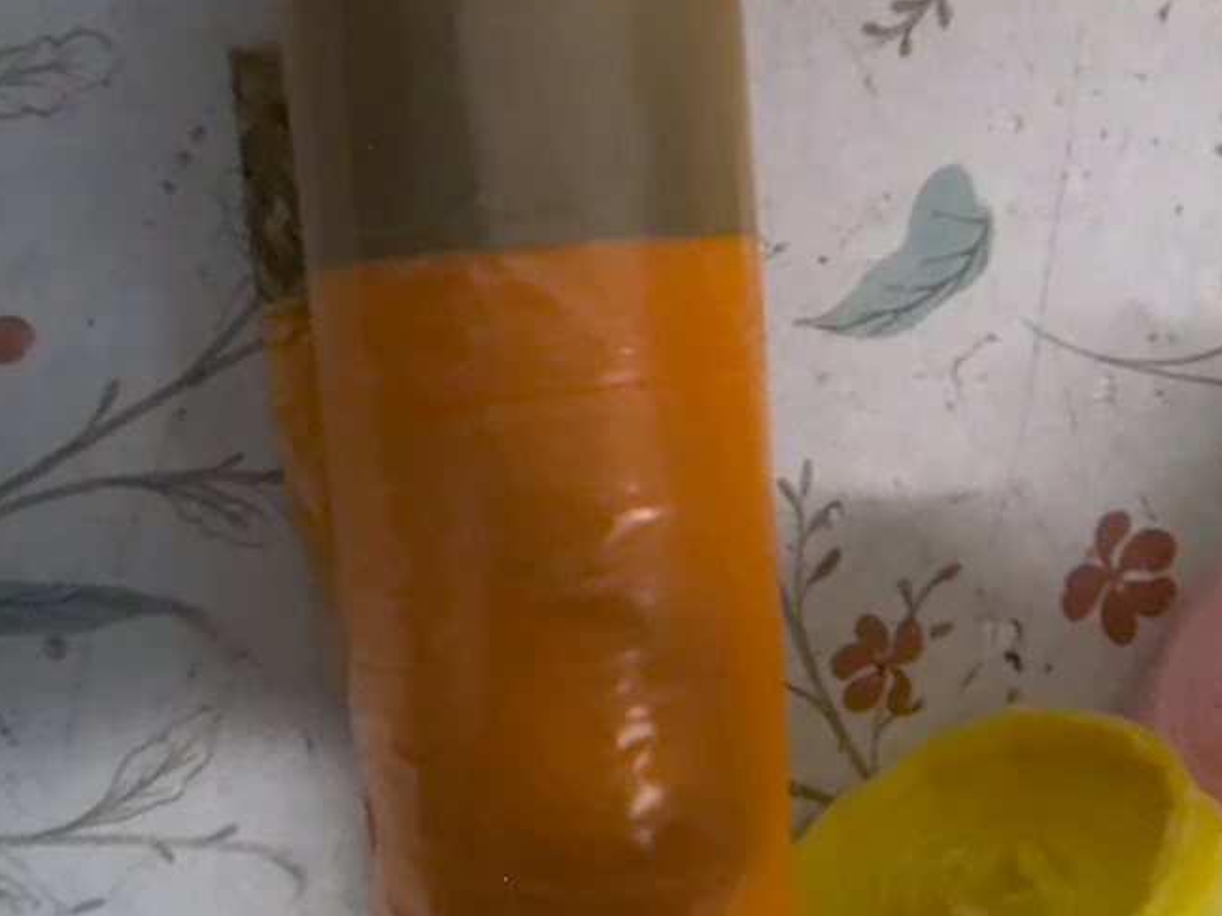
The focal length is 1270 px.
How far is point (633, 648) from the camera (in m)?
0.112
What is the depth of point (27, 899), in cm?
13.9
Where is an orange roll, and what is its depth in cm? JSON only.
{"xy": [512, 55], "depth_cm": 10.7}
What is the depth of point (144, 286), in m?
0.138
